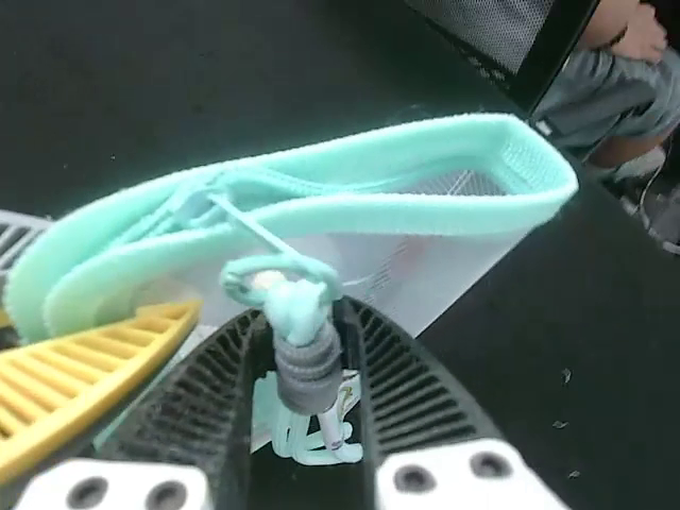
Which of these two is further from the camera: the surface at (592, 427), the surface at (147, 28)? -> the surface at (147, 28)
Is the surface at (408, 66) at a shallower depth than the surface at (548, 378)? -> nope
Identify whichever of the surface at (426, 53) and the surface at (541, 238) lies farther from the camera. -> the surface at (426, 53)
